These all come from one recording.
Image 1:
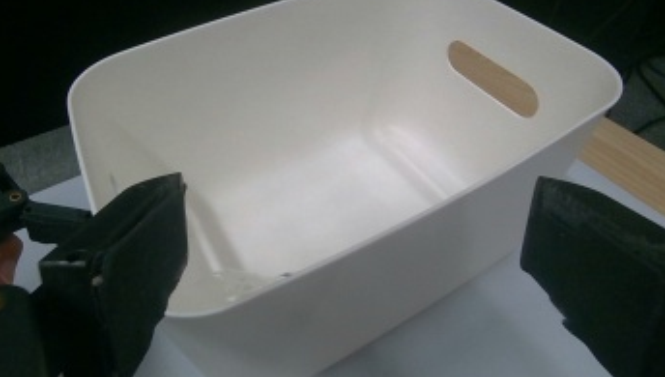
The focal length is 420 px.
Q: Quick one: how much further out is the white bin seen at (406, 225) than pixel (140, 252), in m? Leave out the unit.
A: 0.092
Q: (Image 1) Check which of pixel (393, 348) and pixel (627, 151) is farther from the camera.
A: pixel (627, 151)
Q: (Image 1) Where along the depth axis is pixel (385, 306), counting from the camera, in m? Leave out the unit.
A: 0.227
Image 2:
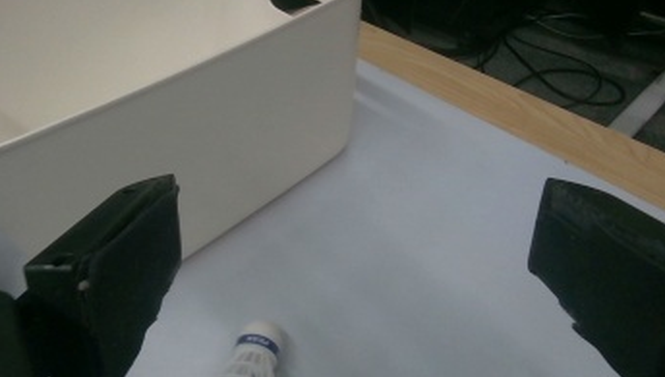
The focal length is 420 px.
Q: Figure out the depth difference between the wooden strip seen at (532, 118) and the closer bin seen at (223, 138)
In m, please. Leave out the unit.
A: 0.189
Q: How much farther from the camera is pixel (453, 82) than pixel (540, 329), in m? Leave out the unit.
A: 0.202
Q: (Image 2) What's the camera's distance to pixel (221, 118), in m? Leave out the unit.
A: 0.227
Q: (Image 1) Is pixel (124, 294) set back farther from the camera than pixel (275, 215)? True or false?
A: False
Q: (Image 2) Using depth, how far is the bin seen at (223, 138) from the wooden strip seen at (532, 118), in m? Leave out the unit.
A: 0.325
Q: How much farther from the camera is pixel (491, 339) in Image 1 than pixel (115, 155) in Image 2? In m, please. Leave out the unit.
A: 0.086
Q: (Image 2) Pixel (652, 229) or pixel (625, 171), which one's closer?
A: pixel (652, 229)
